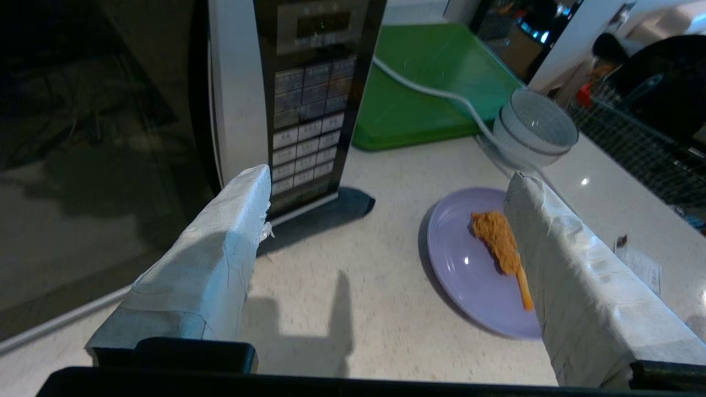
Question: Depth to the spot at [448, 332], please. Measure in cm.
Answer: about 36.8 centimeters

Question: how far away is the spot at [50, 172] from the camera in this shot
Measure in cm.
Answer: about 18.9 centimeters

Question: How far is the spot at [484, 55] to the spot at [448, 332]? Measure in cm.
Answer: about 55.4 centimeters

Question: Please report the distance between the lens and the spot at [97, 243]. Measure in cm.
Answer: about 24.9 centimeters

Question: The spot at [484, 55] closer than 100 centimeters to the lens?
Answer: yes

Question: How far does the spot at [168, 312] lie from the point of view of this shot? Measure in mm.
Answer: about 69 millimeters

